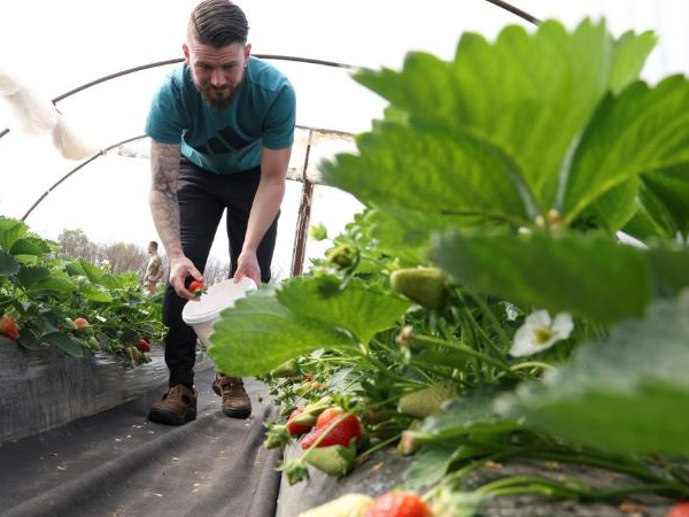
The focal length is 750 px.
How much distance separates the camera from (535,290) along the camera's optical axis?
31 cm

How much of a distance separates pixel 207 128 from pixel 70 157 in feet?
16.6

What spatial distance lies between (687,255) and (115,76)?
7776 mm

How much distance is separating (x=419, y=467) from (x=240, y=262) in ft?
6.23

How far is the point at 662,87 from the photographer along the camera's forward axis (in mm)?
370

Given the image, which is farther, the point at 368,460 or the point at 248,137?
the point at 248,137

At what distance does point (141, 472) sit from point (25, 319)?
741 millimetres

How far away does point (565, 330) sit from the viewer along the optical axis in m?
0.43

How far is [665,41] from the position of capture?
17.3ft

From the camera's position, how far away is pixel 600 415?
0.70 ft

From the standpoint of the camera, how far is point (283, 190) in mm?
2702

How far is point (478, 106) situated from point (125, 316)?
136 inches

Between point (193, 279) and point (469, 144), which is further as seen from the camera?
point (193, 279)

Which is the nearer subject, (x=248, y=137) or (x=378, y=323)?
(x=378, y=323)

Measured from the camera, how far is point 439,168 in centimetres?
44

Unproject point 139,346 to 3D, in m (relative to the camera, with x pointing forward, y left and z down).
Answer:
(3.60, 0.99, 0.42)

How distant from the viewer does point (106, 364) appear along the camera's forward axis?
9.89ft

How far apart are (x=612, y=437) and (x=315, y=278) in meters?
0.40

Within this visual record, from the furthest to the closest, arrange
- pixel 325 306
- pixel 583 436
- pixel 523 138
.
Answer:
pixel 325 306 > pixel 523 138 > pixel 583 436

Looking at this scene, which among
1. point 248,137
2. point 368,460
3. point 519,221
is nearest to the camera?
point 519,221

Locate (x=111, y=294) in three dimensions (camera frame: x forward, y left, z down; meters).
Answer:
(3.58, 1.12, 0.17)

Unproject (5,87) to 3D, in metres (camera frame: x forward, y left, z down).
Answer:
(5.70, 2.59, -1.30)

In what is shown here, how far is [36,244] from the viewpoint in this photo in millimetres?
2400
